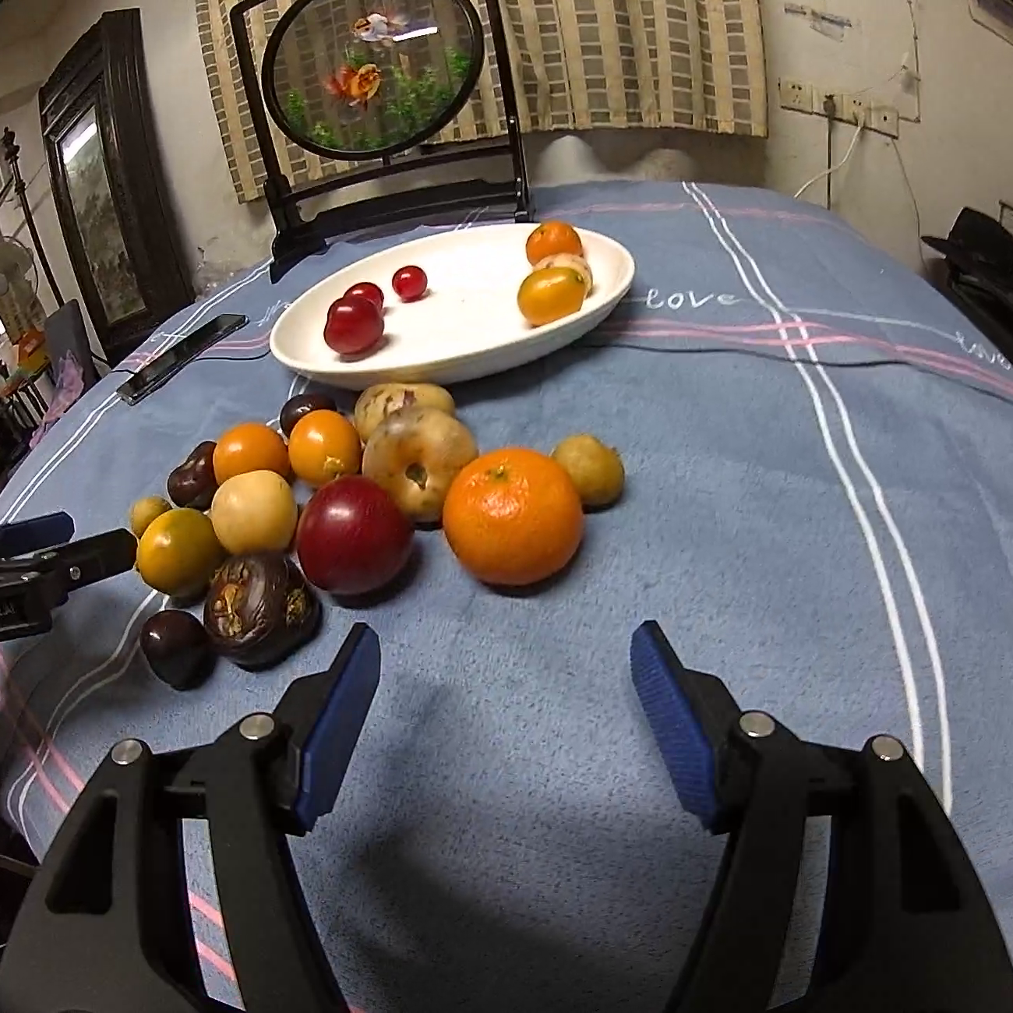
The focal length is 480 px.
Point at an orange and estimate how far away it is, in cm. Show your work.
Location: (512, 518)
Opposite edges: (481, 455), (543, 579)
Size in the image = √((543 - 481)² + (579 - 455)²) = 139 px
Physical size ≈ 4.4 cm
Distance = focal length · physical size / size in the image = 480 · 4.4 / 139 = 15.2 cm
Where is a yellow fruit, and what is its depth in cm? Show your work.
Location: (594, 466)
Opposite edges: (572, 436), (615, 500)
Size in the image = √((615 - 572)² + (500 - 436)²) = 77 px
Physical size ≈ 2.9 cm
Distance = focal length · physical size / size in the image = 480 · 2.9 / 77 = 18.1 cm
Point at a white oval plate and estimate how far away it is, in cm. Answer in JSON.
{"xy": [468, 329], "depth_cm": 29.6}
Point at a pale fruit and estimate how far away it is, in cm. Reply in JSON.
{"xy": [252, 508], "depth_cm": 17.0}
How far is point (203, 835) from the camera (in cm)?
10.1
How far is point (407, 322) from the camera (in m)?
0.321
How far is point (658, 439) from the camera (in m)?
0.199
